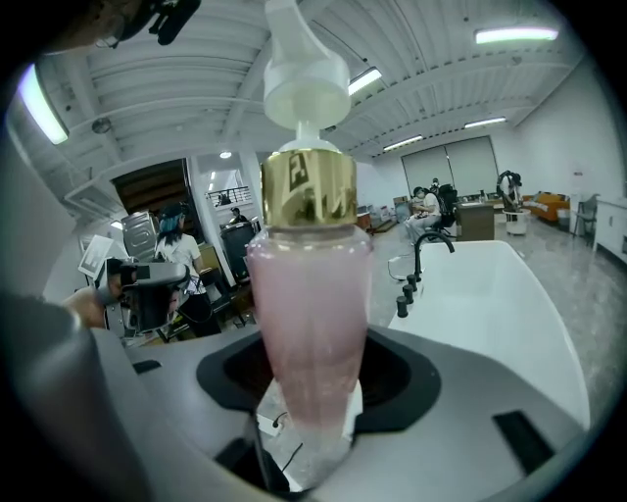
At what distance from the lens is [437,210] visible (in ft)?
7.199

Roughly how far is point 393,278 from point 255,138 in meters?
3.378

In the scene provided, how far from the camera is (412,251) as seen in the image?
2.478 m

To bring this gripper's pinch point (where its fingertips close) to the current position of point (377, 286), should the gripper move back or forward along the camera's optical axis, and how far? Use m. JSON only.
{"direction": "forward", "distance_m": 1.726}

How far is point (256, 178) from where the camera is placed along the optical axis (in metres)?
2.291

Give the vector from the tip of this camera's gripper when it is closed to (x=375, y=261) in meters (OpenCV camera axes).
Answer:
(1.088, 0.136, 2.531)

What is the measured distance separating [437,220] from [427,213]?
21.7 centimetres

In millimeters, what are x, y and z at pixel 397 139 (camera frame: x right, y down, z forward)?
(2553, -3566, 3742)

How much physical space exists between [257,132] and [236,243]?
2.080 meters

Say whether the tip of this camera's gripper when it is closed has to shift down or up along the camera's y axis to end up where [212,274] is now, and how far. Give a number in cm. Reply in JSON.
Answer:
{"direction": "down", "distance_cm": 21.4}

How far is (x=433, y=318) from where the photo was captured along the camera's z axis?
482mm

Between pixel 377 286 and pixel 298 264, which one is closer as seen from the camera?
pixel 298 264

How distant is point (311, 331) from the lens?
67 mm

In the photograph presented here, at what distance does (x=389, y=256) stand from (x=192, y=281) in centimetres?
288.3

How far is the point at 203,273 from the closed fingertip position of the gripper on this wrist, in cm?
188.2

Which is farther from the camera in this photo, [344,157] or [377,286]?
[377,286]

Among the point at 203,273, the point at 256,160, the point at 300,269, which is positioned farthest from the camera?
the point at 256,160

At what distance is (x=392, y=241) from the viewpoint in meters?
3.392

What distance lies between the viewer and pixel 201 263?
3.487 ft

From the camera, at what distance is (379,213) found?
577.0 centimetres

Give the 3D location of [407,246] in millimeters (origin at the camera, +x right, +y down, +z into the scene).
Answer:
(1850, -94, 2790)

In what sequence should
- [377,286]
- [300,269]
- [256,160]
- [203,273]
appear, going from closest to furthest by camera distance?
1. [300,269]
2. [203,273]
3. [377,286]
4. [256,160]

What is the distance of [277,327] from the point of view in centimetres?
6.9

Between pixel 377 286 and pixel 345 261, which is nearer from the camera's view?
pixel 345 261

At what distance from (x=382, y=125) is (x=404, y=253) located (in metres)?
3.206

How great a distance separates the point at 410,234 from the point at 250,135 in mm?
3598

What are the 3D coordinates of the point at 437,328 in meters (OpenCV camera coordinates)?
(0.451, 0.293, 0.428)
